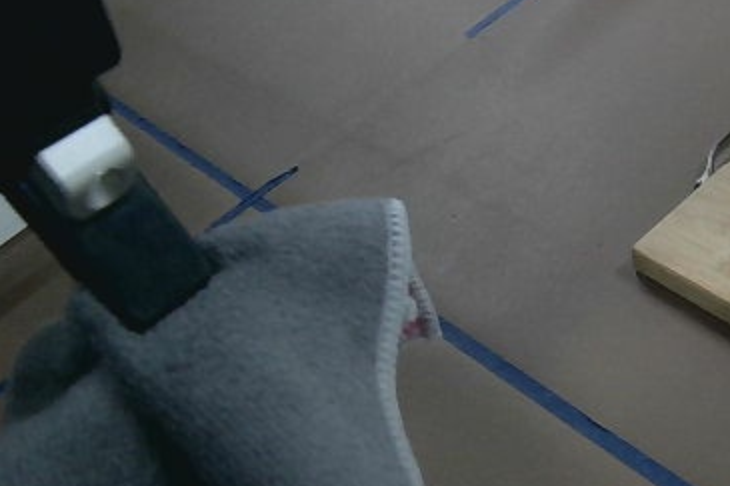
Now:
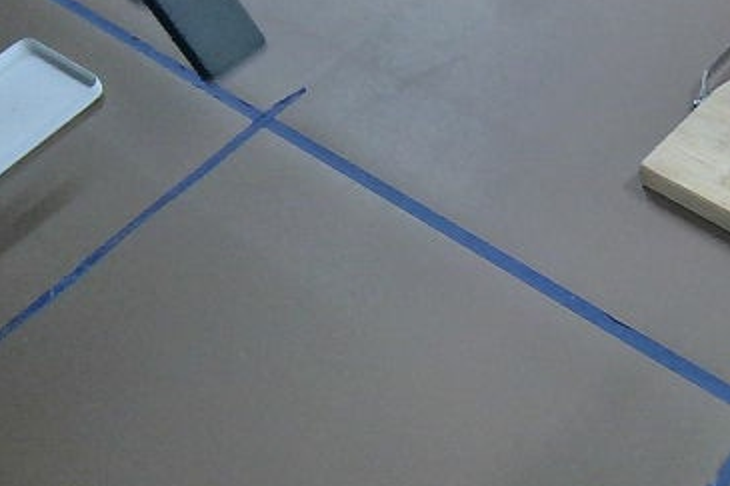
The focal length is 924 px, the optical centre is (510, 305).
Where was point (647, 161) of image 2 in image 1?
[639, 244]
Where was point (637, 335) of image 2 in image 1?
[616, 440]
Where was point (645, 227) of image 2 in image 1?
[635, 317]
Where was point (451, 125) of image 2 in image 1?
[440, 205]
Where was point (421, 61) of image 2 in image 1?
[417, 139]
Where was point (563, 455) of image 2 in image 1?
out of view
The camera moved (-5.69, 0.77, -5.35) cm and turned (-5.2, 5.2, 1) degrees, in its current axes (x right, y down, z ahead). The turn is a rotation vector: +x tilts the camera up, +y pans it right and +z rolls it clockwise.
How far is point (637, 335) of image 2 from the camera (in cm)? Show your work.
In image 1: (616, 440)
Lens distortion: small
With the camera's turn undone = (616, 440) rotated by (5.2, -5.2, -1) degrees = (533, 354)
Disparity in x = 533 - 637 = -104 px
Pixels from centre = 533 - 510 = 23 px
Depth = (focal length * move right - pixels from centre * move ahead) / disparity = (924 * (-5.69) - 23 * (-5.35)) / (-104) = (-5257.56 - (-123.05)) / (-104) = -5134.51 / (-104) = 49.4 cm
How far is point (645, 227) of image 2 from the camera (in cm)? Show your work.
In image 1: (635, 317)
Lens distortion: small
With the camera's turn undone = (635, 317) rotated by (5.2, -5.2, -1) degrees = (550, 232)
Disparity in x = 550 - 645 = -95 px
Pixels from centre = 550 - 510 = 40 px
Depth = (focal length * move right - pixels from centre * move ahead) / disparity = (924 * (-5.69) - 40 * (-5.35)) / (-95) = (-5257.56 - (-214)) / (-95) = -5043.56 / (-95) = 53.1 cm
